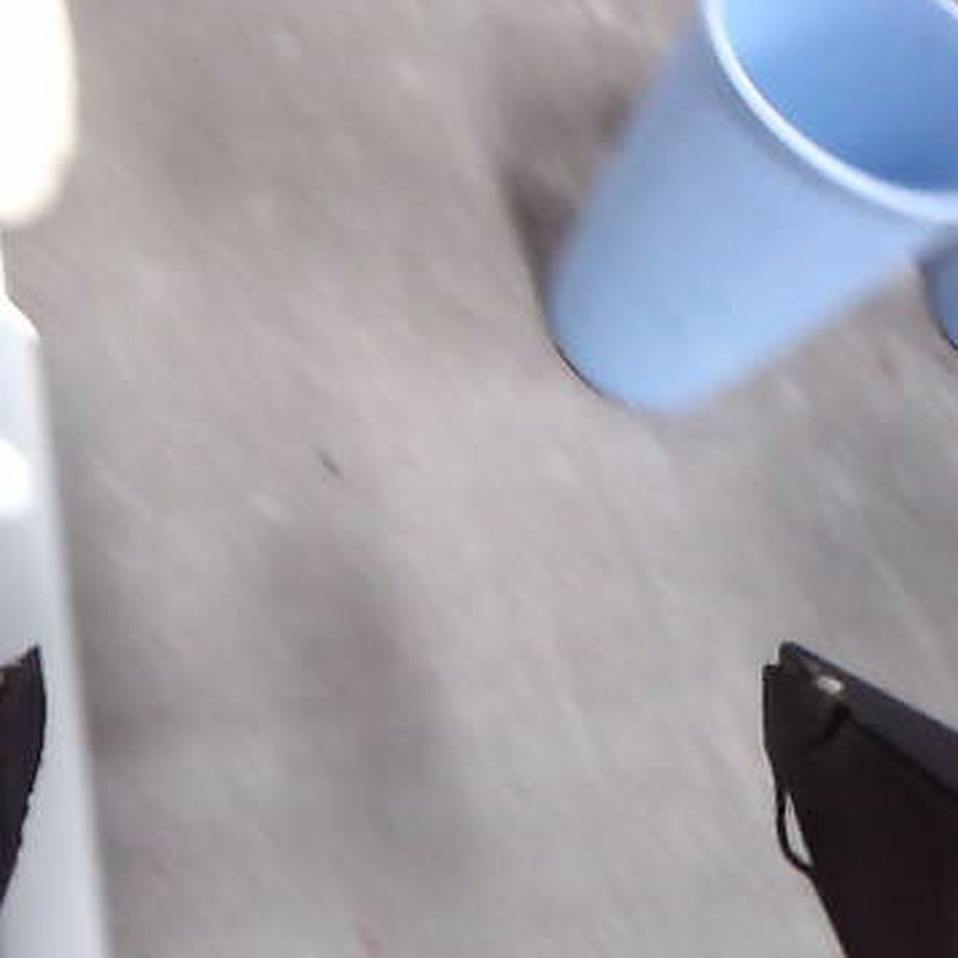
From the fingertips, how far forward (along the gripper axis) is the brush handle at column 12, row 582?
10.3cm
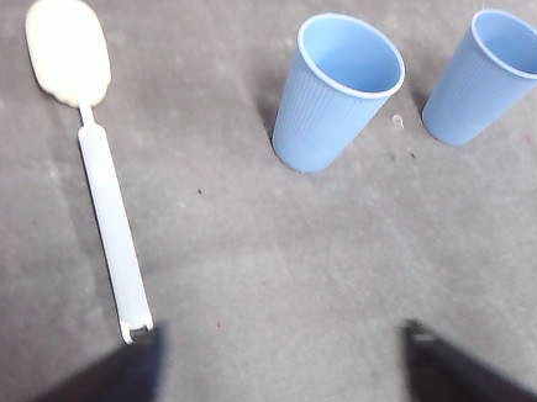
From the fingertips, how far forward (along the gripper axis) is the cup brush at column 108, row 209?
24.1cm
